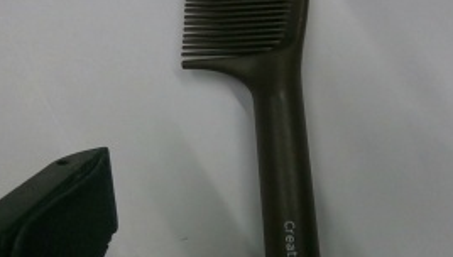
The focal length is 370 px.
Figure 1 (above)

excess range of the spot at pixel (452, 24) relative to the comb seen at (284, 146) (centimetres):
2.5
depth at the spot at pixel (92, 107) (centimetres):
14.4
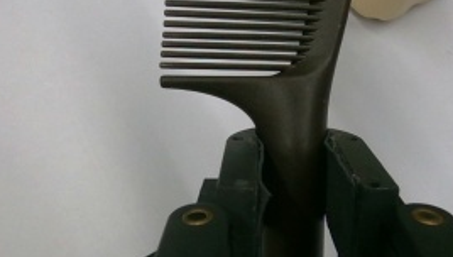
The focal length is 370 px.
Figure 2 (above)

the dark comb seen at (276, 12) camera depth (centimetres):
8.5
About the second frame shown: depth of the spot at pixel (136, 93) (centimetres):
21.0
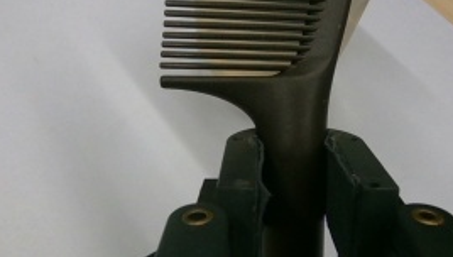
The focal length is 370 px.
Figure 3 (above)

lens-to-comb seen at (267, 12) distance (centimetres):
8.3
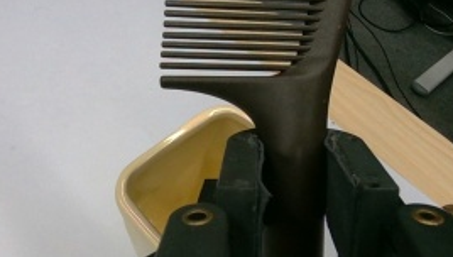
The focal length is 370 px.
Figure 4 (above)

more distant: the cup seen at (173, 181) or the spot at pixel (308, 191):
cup seen at (173, 181)
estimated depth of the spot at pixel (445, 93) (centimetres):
127.6
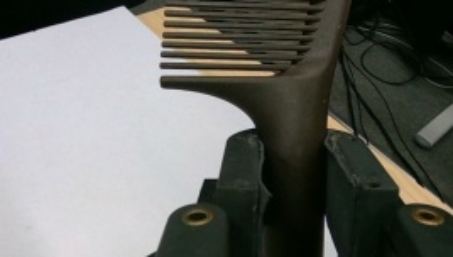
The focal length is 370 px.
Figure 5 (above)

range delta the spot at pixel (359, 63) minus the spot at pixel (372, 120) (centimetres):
22.7
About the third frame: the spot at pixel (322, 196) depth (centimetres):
8.5
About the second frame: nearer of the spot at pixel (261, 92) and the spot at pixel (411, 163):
spot at pixel (261, 92)
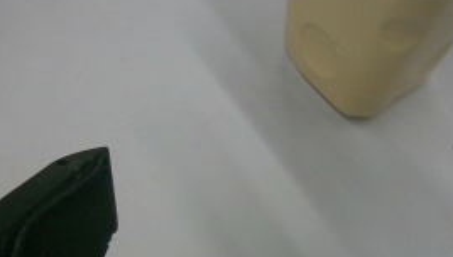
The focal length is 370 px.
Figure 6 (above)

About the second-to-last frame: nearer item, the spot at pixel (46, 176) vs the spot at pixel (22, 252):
spot at pixel (22, 252)
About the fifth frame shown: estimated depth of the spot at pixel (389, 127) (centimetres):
132.8
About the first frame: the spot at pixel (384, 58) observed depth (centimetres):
14.9
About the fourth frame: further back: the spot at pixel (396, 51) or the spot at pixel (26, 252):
spot at pixel (396, 51)
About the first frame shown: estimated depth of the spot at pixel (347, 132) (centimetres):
14.2
